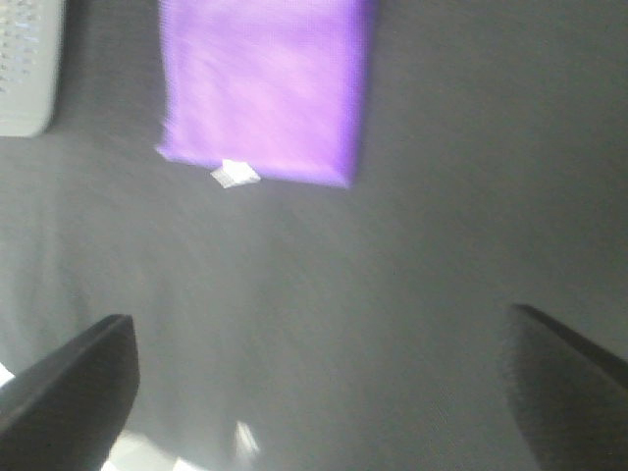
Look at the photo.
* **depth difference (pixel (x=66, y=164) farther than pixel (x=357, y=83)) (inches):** 6
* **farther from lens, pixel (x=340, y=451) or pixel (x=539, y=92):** pixel (x=340, y=451)
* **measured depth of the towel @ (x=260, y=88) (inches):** 15
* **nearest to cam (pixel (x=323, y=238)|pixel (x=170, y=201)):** pixel (x=323, y=238)
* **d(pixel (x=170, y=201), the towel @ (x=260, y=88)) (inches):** 5
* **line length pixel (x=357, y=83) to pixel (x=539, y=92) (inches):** 5
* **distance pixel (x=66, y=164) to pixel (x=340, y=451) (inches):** 15
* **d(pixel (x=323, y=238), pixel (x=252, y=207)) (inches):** 3
